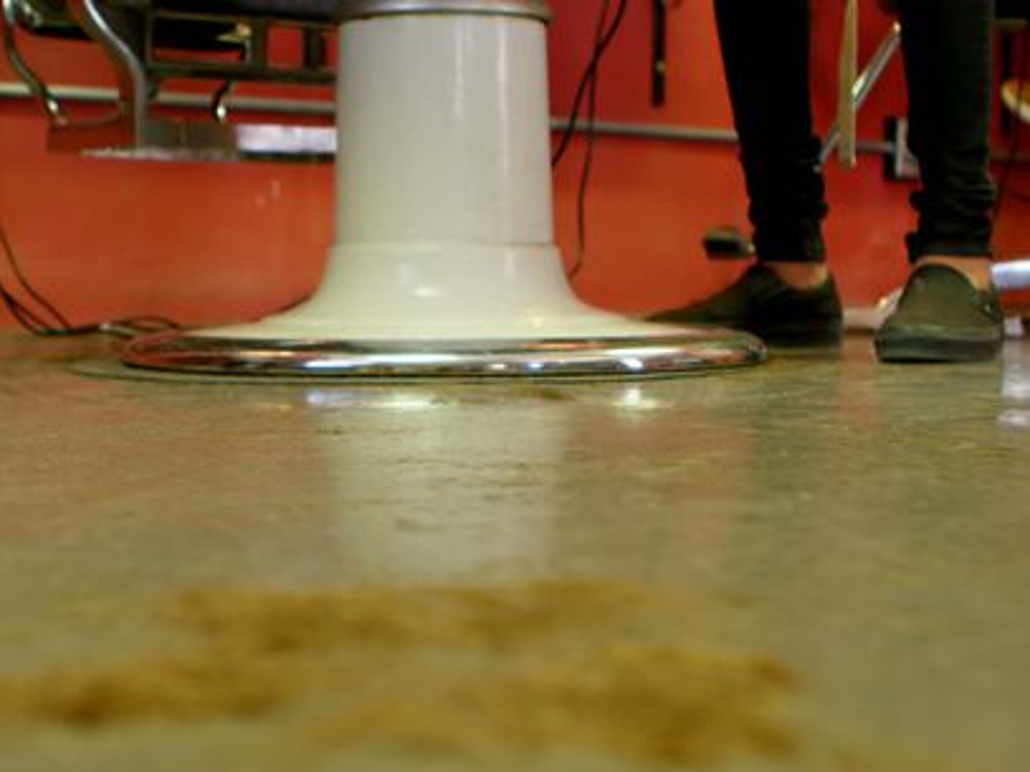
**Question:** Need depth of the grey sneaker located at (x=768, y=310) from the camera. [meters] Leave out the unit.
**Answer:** 2.88

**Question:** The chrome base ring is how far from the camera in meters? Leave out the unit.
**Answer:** 2.38

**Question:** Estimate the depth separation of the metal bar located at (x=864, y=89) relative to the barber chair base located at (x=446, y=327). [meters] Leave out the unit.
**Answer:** 1.02

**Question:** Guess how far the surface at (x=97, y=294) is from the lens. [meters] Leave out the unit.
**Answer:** 3.37

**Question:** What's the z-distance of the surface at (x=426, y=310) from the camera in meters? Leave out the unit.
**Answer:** 2.48

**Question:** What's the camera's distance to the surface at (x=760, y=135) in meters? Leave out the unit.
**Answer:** 2.87

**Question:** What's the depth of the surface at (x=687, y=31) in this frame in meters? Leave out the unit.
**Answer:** 3.84

